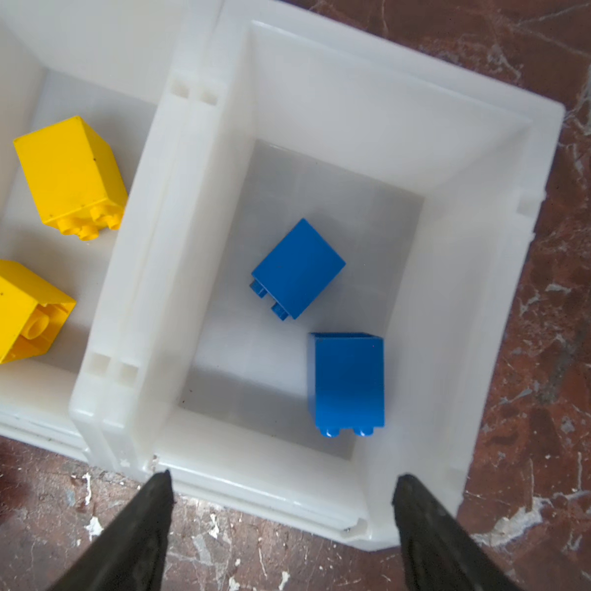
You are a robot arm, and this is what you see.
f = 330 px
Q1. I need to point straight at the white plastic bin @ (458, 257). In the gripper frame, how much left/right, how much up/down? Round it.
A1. 7 cm to the right and 4 cm up

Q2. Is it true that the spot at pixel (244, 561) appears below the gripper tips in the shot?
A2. yes

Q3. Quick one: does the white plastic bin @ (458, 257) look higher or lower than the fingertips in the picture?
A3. higher

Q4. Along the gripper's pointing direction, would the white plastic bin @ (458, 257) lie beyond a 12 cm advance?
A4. no

